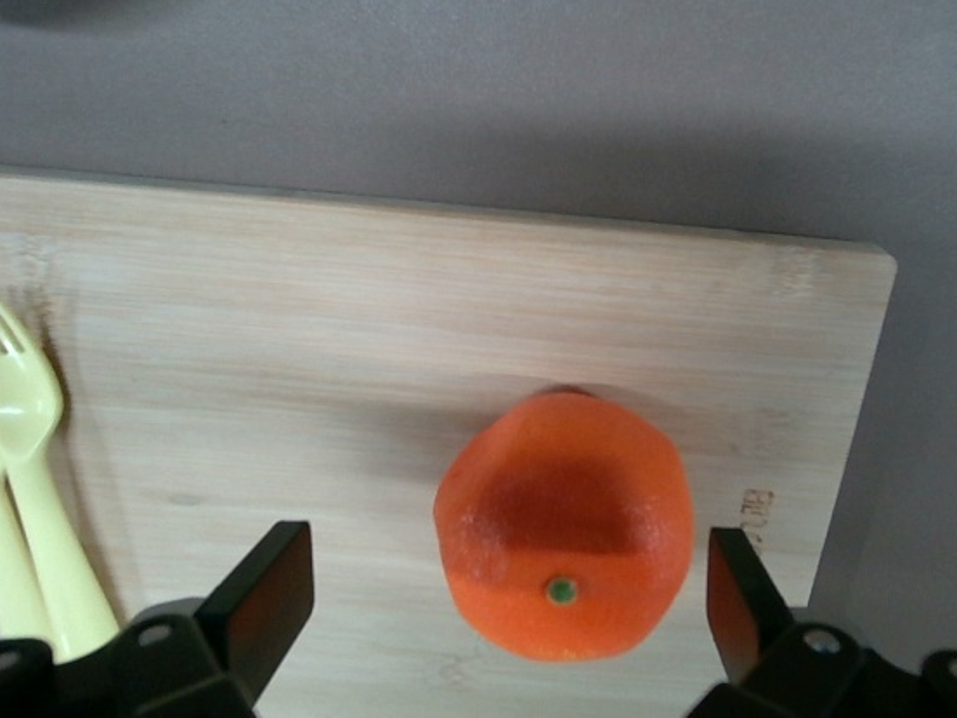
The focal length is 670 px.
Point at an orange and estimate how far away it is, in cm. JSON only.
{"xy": [564, 526], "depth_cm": 17.2}
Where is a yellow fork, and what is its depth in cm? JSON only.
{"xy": [28, 408], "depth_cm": 21.3}
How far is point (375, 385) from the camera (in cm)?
21.5
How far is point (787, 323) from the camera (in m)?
0.207
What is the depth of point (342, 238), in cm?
20.0
